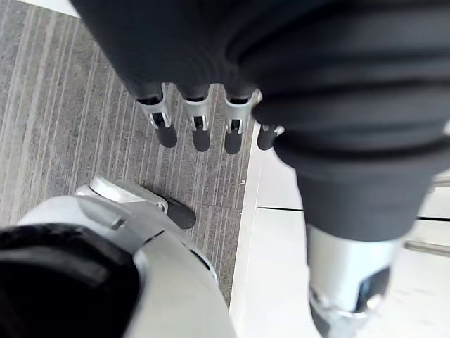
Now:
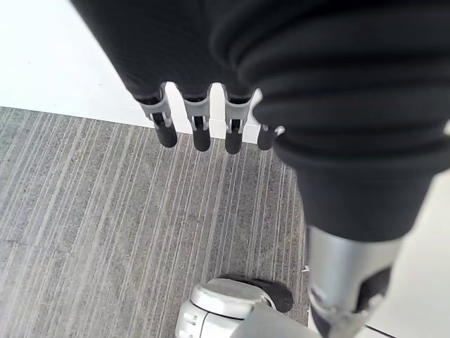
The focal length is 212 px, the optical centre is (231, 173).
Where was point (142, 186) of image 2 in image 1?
[75, 94]
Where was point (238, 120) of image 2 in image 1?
on the gripper
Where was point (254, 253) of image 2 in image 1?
[201, 169]
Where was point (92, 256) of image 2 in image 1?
[21, 168]
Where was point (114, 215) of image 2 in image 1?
[42, 124]
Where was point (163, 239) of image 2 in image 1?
[109, 155]
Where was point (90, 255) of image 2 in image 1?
[18, 167]
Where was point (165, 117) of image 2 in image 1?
on the gripper
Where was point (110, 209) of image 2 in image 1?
[36, 117]
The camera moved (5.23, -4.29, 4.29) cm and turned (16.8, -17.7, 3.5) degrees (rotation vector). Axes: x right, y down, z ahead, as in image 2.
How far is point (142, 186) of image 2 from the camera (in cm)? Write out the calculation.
Match in image 1: (75, 94)
Lens distortion: small
Corrected for the turn = (75, 94) rotated by (-16.8, 17.7, -3.5) degrees = (163, 172)
Shift in x = 163 - 142 = 21 px
Pixels from centre = 163 - 231 = -68 px
Depth = (focal length · move right - pixels from centre · move ahead) / shift = (212 · 5.23 - (-68) · 4.29) / 21 = (1108.76 - (-291.72)) / 21 = 1400.48 / 21 = 66.7 cm
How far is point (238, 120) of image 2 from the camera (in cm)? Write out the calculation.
Match in image 1: it moves with the camera, so can't triangulate
Estimated depth ≈ 16.6 cm
